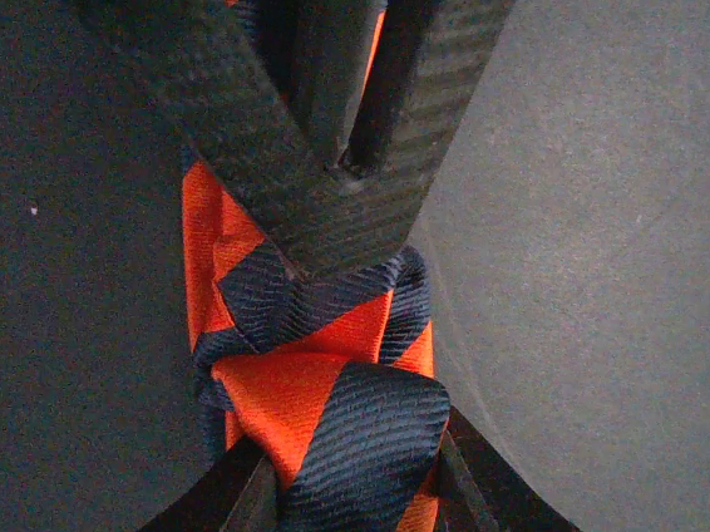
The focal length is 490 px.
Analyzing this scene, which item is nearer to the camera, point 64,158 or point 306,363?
point 306,363

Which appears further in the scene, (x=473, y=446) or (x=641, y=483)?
(x=641, y=483)

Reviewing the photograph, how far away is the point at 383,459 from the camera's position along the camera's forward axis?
73 mm

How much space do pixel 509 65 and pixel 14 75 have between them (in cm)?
10.4

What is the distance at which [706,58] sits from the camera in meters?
0.106

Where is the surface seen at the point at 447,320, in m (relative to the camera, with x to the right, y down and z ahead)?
(0.020, 0.012, 0.107)

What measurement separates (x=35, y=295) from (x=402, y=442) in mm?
83

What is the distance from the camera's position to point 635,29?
0.105 meters

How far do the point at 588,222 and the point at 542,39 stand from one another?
0.135ft

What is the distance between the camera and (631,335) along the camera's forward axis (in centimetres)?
10.9

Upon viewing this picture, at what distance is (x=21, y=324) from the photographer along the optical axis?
104mm

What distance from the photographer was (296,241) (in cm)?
6.1

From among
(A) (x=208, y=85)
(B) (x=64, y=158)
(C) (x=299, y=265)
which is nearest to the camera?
(A) (x=208, y=85)

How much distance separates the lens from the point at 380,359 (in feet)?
0.306

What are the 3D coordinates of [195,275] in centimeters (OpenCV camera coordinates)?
(-3.2, 0.2, 10.0)

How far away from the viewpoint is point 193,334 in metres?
0.101

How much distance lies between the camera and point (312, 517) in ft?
0.234

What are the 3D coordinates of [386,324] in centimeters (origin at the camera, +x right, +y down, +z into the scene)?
(0.6, 1.1, 9.1)

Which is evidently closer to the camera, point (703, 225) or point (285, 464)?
point (285, 464)

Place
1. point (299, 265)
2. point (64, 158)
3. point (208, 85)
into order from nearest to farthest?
point (208, 85) < point (299, 265) < point (64, 158)

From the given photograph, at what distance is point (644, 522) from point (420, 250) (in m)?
0.081

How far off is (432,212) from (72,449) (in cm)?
9.3

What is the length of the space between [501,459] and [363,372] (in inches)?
0.94
